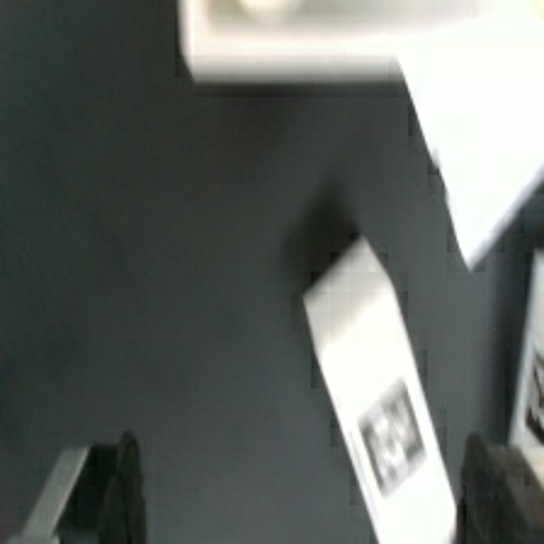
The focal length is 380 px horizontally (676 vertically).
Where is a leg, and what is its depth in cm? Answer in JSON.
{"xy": [377, 370], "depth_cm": 15.0}
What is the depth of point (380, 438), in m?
0.15
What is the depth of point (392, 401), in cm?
15.2
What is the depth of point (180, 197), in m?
0.16
